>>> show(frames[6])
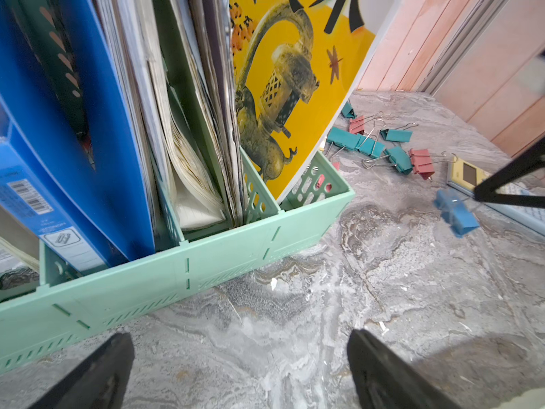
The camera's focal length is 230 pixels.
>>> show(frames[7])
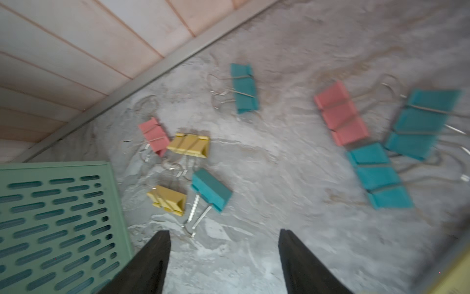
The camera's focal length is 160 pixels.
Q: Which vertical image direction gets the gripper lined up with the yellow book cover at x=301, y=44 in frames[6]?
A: up
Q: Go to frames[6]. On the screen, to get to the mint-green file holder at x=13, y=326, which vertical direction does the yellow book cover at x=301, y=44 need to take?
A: down
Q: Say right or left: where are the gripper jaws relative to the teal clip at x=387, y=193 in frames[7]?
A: left
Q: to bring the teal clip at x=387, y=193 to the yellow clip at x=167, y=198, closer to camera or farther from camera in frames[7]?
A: farther
